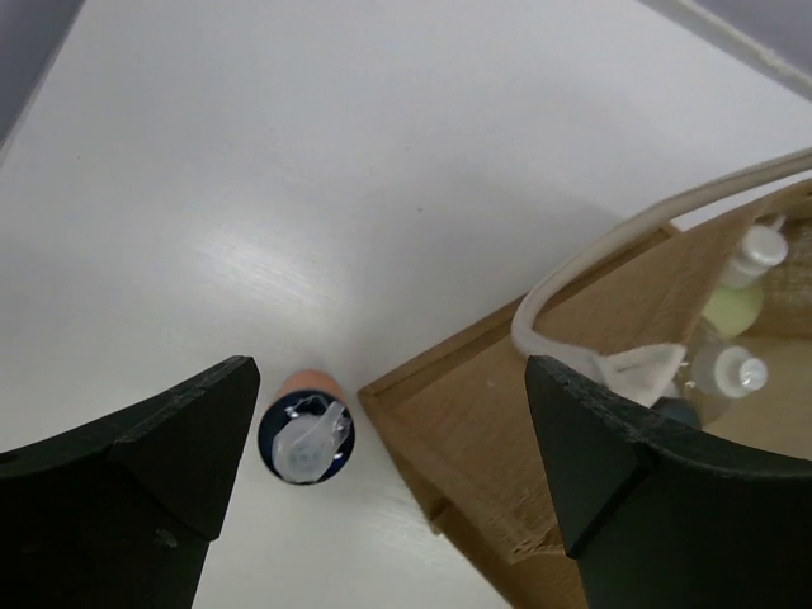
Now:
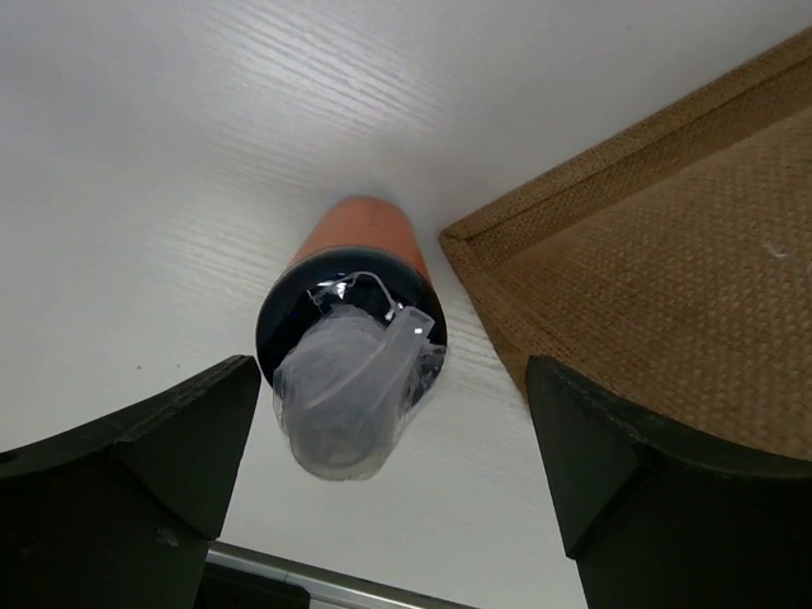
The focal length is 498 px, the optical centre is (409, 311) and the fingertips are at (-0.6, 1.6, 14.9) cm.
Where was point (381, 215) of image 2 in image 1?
[320, 380]
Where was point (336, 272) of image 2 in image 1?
[299, 398]
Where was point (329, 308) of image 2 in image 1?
[295, 415]
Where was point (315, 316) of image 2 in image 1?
[288, 420]
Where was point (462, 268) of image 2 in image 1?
[372, 413]
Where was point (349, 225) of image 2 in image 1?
[304, 380]
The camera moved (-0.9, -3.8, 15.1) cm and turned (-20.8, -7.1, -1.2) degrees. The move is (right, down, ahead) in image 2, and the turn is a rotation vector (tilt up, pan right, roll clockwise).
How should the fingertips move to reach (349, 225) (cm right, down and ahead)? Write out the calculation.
In image 1: (304, 380)
Lens distortion: too large to triangulate
Depth by eye ≈ 18.1 cm
Right of the camera = (x - centre x) · depth / focal length = (349 - 409) · 18.1 / 498 = -2.2 cm
Down from the camera = (y - centre y) · depth / focal length = (225 - 311) · 18.1 / 498 = -3.1 cm
Offset = (right, down, depth) - fingertips = (-2.2, -3.1, 18.1) - (-0.6, 1.6, 14.9) = (-1.6, -4.7, 3.2) cm
Between the fingers? no
